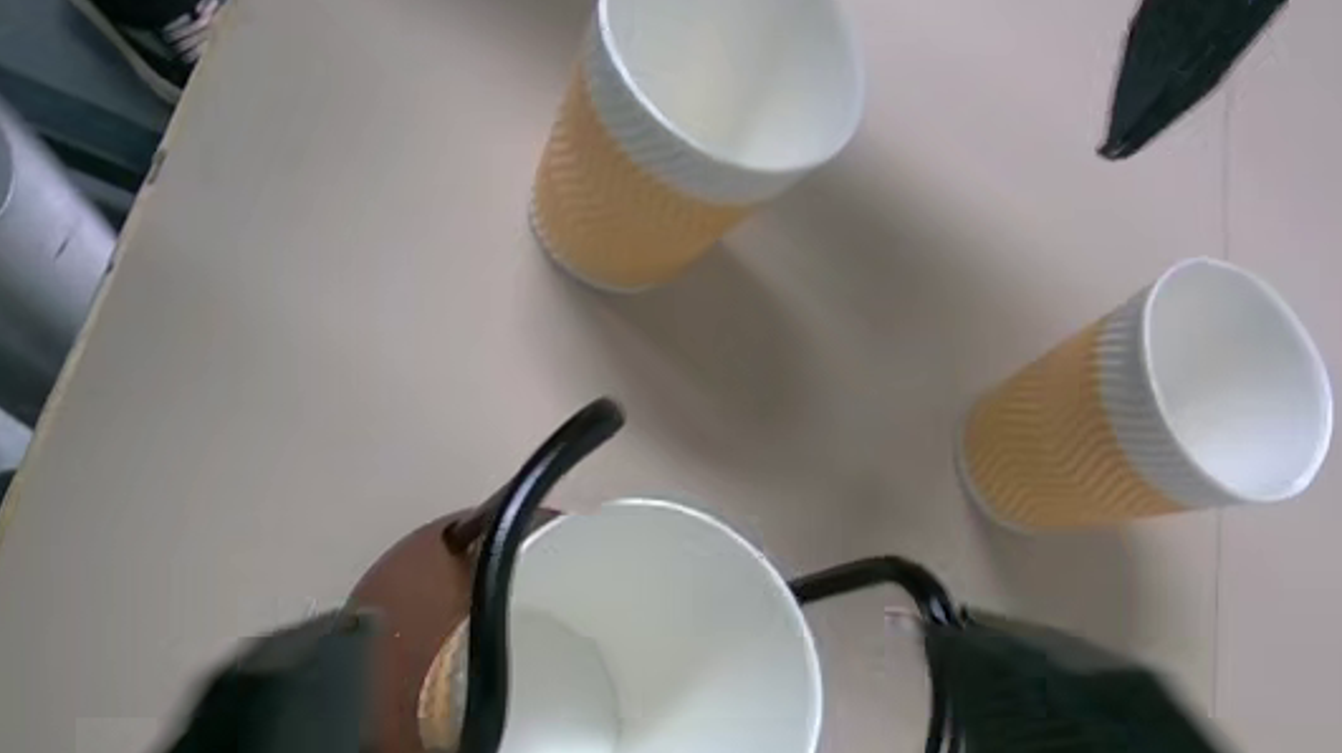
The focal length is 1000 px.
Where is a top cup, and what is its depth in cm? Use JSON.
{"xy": [716, 87], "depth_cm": 29.2}
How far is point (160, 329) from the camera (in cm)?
26.7
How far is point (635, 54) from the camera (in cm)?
28.3
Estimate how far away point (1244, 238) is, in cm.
43.3
